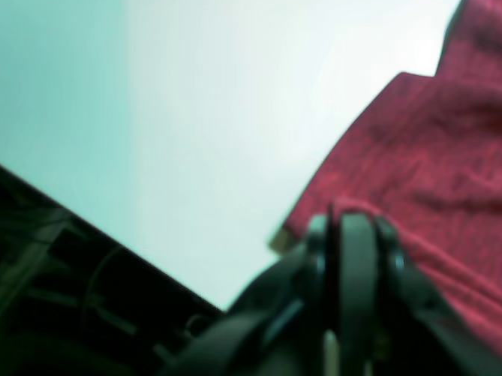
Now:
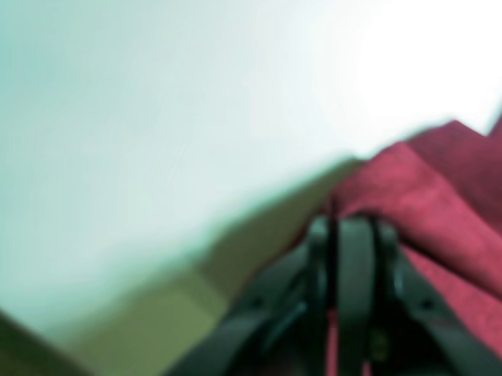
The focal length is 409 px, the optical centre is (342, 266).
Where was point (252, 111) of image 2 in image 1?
[268, 104]
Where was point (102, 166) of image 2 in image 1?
[189, 157]
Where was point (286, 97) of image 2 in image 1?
[287, 91]
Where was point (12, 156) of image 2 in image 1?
[142, 162]
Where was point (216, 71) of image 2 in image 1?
[243, 88]
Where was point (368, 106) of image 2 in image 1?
[340, 83]
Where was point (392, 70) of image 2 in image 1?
[349, 58]
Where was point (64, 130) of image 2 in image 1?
[167, 142]
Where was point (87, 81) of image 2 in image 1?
[175, 112]
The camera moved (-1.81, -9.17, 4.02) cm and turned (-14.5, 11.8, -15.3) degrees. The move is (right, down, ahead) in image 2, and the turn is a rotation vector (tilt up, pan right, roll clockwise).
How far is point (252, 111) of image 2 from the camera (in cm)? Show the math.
In image 1: (268, 104)
Lens distortion: small
Without the rotation = (268, 104) rotated by (14.5, -11.8, 15.3) degrees = (230, -76)
Disparity in y = -76 - 111 = -187 px
Pixels from centre = -76 - 266 = -342 px
Depth = (focal length · move down - pixels from centre · move ahead) / disparity = (409 · (-9.17) - (-342) · 4.02) / (-187) = (-3750.53 - (-1374.84)) / (-187) = -2375.69 / (-187) = 12.7 cm
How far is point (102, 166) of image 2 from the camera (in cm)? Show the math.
In image 1: (189, 157)
Lens distortion: small
Without the rotation = (189, 157) rotated by (14.5, -11.8, 15.3) degrees = (116, -44)
Disparity in y = -44 - 166 = -210 px
Pixels from centre = -44 - 266 = -310 px
Depth = (focal length · move down - pixels from centre · move ahead) / disparity = (409 · (-9.17) - (-310) · 4.02) / (-210) = (-3750.53 - (-1246.2)) / (-210) = -2504.33 / (-210) = 11.9 cm
